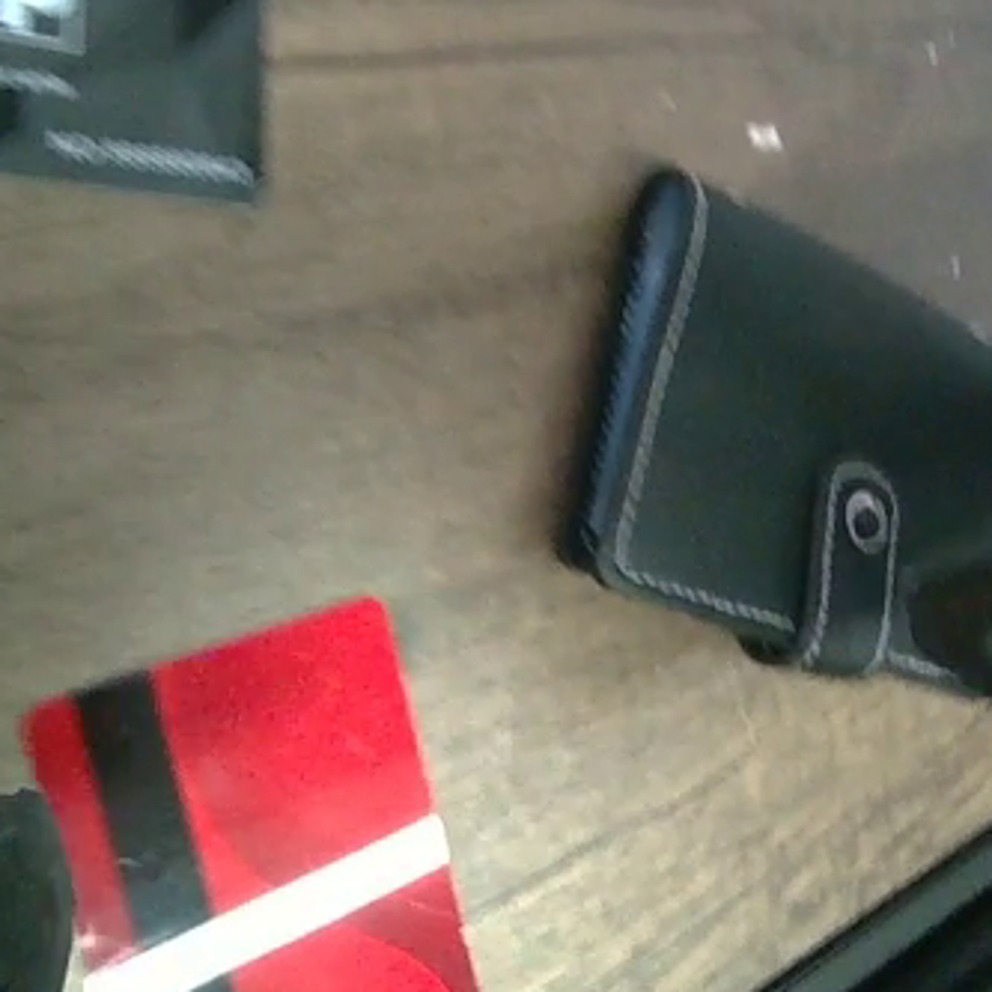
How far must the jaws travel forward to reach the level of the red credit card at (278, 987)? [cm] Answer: 4.7
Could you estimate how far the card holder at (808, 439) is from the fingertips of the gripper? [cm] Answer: 12.8
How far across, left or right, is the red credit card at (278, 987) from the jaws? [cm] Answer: 4.3 left
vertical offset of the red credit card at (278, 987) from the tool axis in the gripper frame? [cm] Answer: 7.2 down
